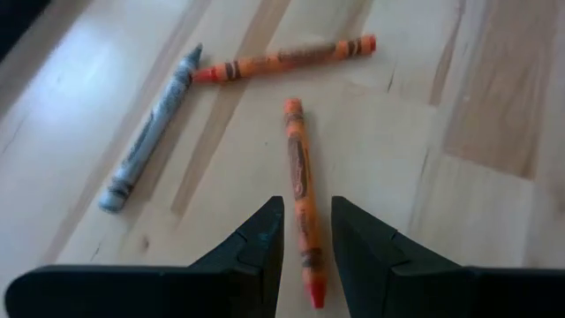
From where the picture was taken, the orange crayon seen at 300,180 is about twelve centimetres away.
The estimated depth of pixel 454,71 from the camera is fourteen centimetres.
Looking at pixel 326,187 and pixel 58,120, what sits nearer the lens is pixel 326,187.
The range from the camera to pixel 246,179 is thirteen centimetres.
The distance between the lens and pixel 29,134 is fourteen centimetres.
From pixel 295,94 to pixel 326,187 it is five centimetres.
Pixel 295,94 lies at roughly fourteen centimetres from the camera.
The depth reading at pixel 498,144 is thirteen centimetres.
